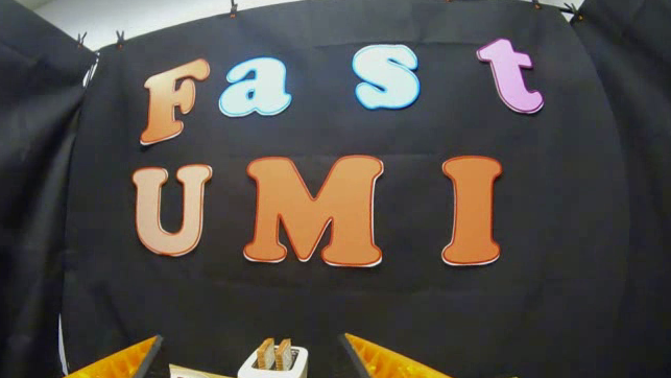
true distance point 462,69 to point 3,331: 165 centimetres
point 3,331/point 118,48 farther from lens: Point 118,48
nearer the camera, point 497,212 or point 313,38: Point 497,212
more distant of point 322,87 / point 145,32: Point 145,32
point 462,69 z-depth: 89 centimetres
